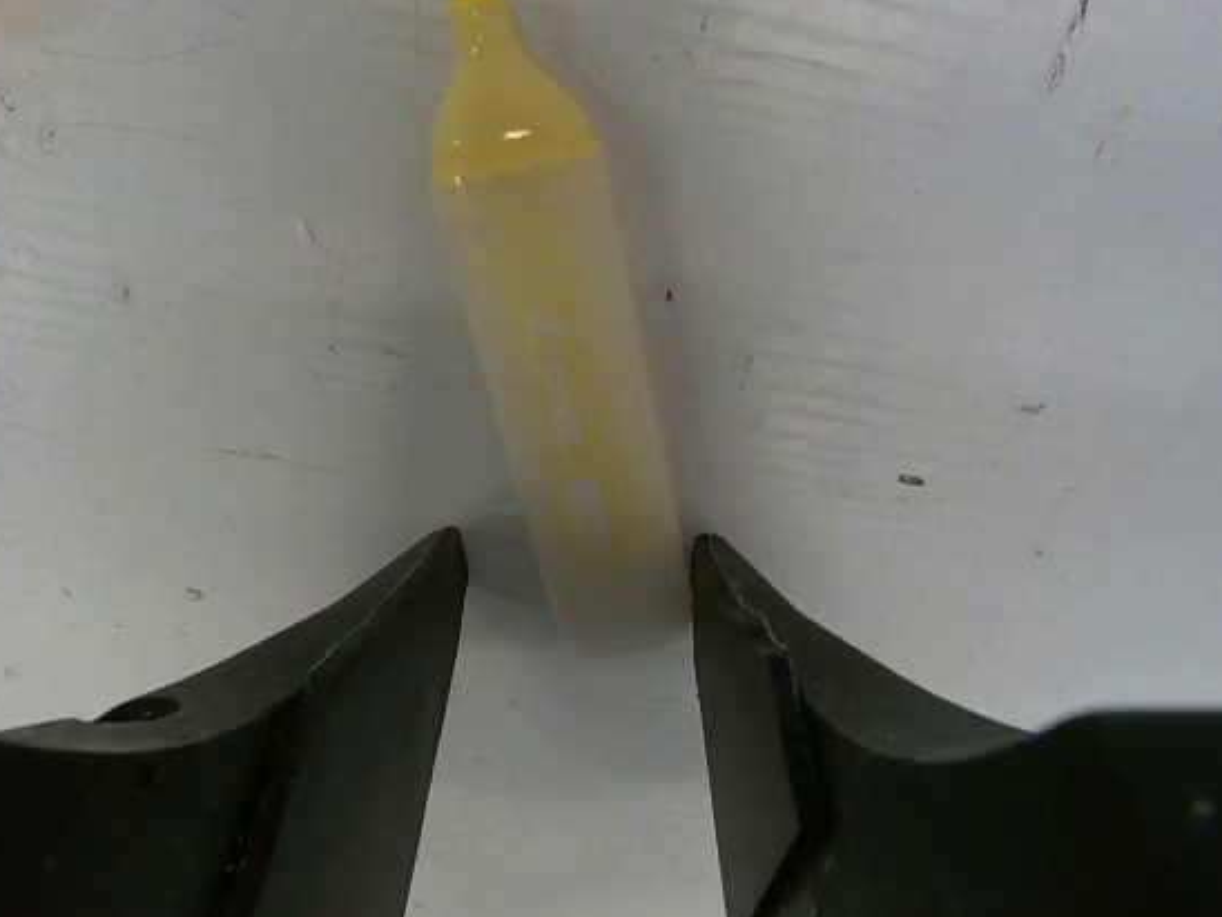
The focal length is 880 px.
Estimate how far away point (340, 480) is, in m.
0.144
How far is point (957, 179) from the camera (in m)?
0.126
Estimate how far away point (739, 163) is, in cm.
12.5
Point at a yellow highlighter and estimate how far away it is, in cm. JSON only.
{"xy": [518, 170], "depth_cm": 11.6}
